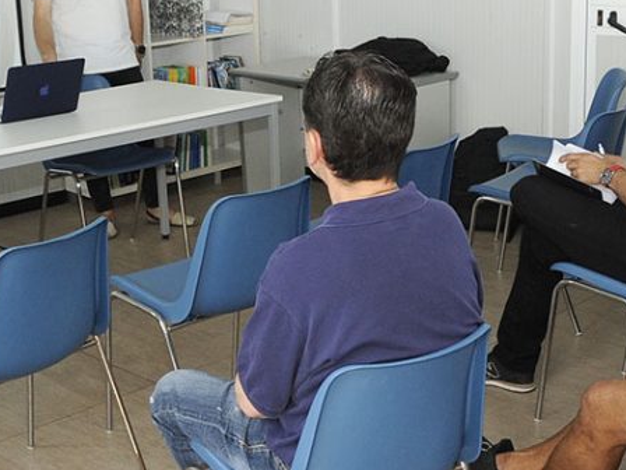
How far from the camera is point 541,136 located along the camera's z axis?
5515mm

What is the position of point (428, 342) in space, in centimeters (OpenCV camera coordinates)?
(22, 20, 223)

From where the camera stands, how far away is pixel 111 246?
5581 mm

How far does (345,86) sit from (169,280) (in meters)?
1.56

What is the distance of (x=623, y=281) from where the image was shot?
3419 mm

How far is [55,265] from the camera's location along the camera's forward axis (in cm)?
295

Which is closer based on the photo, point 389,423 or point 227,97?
point 389,423

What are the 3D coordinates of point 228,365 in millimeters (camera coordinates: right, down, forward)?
(-291, 454, 4148)

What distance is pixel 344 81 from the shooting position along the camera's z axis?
2.20m

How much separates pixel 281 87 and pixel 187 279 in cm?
297

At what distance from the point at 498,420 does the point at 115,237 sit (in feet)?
8.69

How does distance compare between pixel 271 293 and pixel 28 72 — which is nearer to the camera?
pixel 271 293

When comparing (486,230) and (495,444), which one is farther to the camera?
(486,230)

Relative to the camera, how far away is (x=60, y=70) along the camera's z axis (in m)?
4.58

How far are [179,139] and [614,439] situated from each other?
156 inches

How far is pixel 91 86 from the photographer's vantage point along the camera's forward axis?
5.35m

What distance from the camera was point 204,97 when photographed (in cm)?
495

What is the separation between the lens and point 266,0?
6779 mm

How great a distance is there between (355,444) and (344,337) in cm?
19

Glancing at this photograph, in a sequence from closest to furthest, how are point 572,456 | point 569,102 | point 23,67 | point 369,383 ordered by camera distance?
point 369,383
point 572,456
point 23,67
point 569,102

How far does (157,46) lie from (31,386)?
3.16 meters

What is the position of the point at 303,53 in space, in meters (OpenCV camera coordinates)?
(-0.05, -1.03, 6.65)

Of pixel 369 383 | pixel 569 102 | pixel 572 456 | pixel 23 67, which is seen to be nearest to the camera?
pixel 369 383
